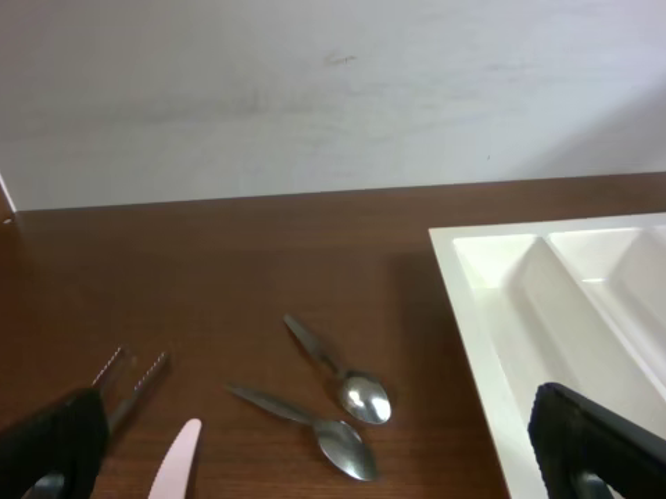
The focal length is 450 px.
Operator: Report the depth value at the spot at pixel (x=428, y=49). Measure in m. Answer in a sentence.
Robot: The spot at pixel (x=428, y=49) appears at a camera distance of 0.528 m.
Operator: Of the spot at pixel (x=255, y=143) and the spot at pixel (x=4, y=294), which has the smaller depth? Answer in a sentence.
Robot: The spot at pixel (x=255, y=143) and the spot at pixel (x=4, y=294) differ in depth, and the closer of them is the spot at pixel (x=4, y=294).
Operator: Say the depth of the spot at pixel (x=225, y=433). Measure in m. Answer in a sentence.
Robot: Measured from the camera, the spot at pixel (x=225, y=433) is 0.291 m away.
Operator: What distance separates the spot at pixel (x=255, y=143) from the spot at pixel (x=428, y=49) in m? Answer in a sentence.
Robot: The direct distance between the spot at pixel (x=255, y=143) and the spot at pixel (x=428, y=49) works out to 0.242 m.
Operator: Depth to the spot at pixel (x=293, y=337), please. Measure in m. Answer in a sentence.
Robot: The camera's distance to the spot at pixel (x=293, y=337) comes out to 0.369 m.
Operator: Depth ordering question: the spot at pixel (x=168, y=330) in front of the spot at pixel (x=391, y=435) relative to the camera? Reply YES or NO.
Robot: NO.
